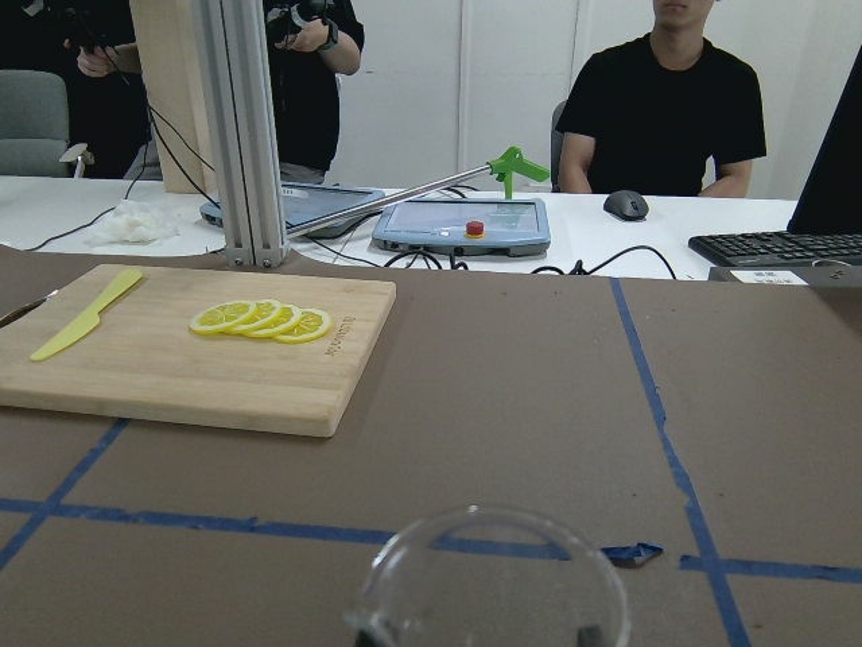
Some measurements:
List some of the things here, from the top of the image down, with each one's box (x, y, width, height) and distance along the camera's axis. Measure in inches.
gray office chair: [0, 70, 88, 107]; 91.6 in
gray office chair: [551, 101, 16, 90]; 68.2 in
black computer mouse: [603, 190, 46, 31]; 47.1 in
white crumpled tissue: [89, 199, 90, 46]; 42.8 in
black computer keyboard: [688, 232, 174, 35]; 39.4 in
wooden cutting board: [0, 264, 396, 173]; 19.7 in
yellow knife: [30, 268, 113, 93]; 21.8 in
yellow lemon slice: [228, 299, 56, 35]; 21.8 in
yellow lemon slice: [189, 301, 68, 33]; 21.7 in
yellow lemon slice: [242, 303, 60, 35]; 21.7 in
yellow lemon slice: [273, 309, 60, 35]; 21.6 in

